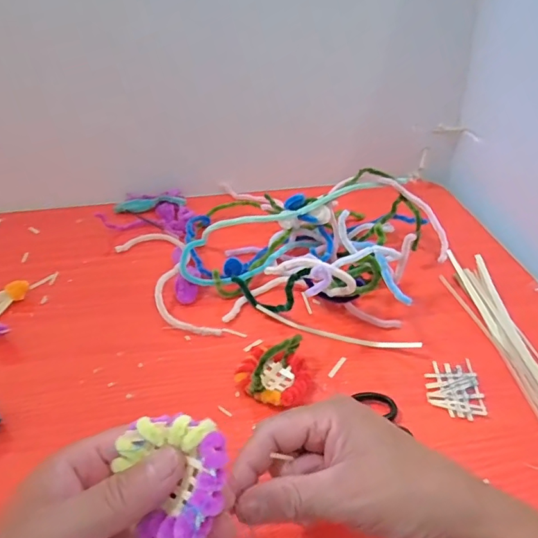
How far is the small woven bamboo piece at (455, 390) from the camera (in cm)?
39.5
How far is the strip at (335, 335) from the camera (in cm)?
43.8
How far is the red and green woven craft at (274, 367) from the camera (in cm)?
38.8
